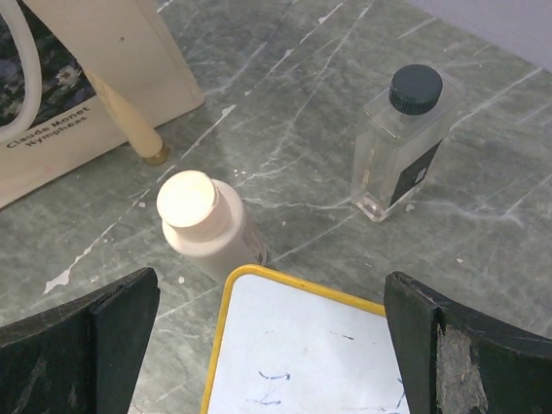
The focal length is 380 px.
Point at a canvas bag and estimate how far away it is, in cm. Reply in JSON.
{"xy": [119, 38], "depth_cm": 40.1}
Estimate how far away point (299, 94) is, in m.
0.50
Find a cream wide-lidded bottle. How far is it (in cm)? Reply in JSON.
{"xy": [207, 226], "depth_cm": 28.7}
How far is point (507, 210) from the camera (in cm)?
41.1
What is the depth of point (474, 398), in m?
0.08
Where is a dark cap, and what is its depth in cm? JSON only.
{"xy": [416, 88], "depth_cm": 26.7}
